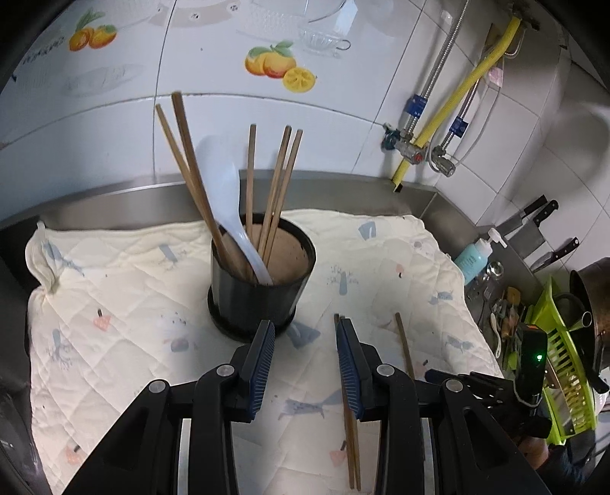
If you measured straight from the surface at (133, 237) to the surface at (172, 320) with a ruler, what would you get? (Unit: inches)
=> 5.0 in
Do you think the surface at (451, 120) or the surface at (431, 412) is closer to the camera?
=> the surface at (431, 412)
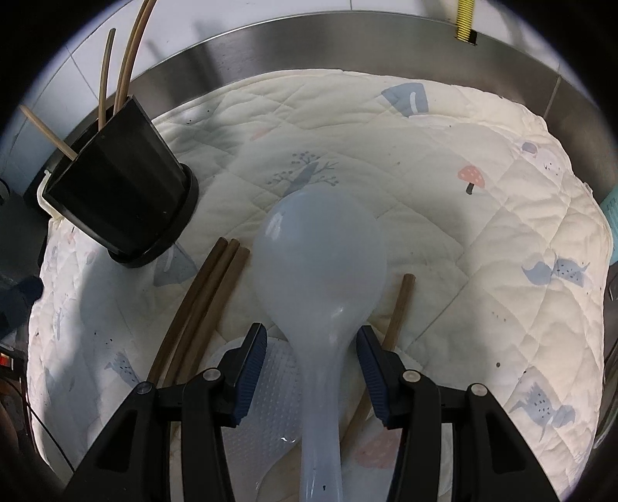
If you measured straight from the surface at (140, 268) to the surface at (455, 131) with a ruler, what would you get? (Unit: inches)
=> 12.3 in
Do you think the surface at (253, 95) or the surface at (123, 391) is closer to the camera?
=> the surface at (123, 391)
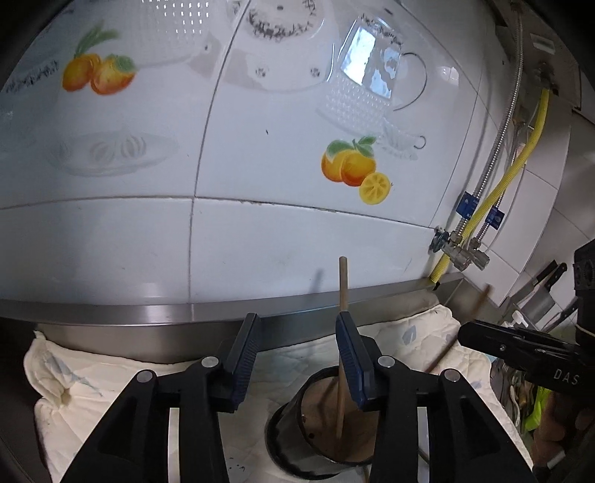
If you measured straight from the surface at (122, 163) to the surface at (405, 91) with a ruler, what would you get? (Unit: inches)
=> 10.1 in
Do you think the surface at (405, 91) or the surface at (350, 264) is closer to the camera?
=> the surface at (405, 91)
